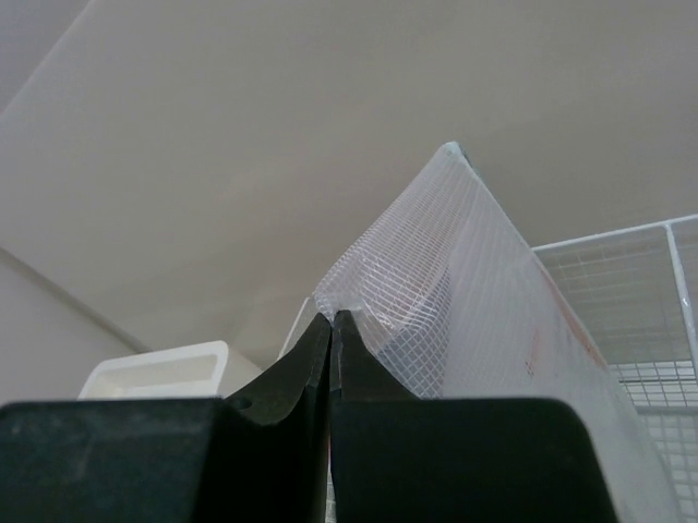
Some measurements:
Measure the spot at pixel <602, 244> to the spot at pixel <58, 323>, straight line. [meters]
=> Approximately 0.898 meters.
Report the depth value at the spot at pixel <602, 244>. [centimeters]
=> I'd estimate 29.4 centimeters.
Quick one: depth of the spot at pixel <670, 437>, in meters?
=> Looks like 0.394 meters.
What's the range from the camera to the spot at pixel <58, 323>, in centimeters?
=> Depth: 80.7 centimeters.
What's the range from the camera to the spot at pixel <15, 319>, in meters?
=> Its depth is about 0.753 meters.
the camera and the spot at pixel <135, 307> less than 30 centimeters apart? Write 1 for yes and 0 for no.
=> 0
